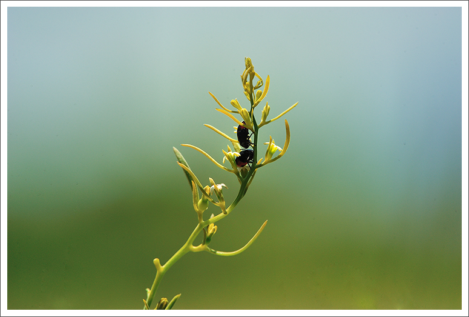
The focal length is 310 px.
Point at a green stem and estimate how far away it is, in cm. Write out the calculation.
Pixel: (209, 220)
Edge pixels: (144, 308), (251, 77)
Size in the image = √((251 - 144)² + (308 - 77)²) = 255 px
Actual size ≈ 6.0 cm
Depth = focal length × actual size / size in the image = 310 × 6.0 / 255 = 7.3 cm
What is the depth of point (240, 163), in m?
0.069
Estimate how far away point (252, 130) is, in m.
0.069
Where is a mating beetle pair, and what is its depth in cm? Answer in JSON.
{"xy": [244, 143], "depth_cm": 7.0}
